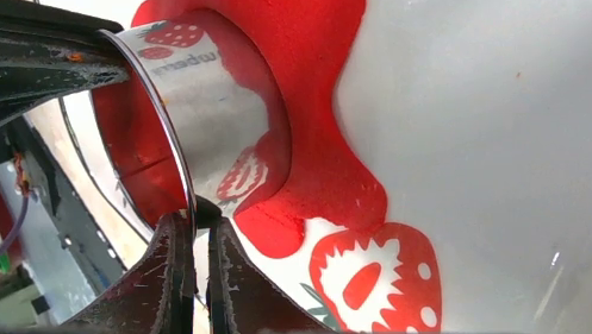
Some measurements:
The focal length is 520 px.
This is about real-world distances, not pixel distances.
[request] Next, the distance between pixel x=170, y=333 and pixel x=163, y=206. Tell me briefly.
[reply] Estimated: 4 inches.
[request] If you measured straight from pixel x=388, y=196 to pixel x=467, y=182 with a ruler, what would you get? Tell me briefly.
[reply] Estimated: 1 inch.
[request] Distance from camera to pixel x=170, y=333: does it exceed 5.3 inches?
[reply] Nope.
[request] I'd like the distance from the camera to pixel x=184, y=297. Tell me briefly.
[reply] Close to 3 inches.
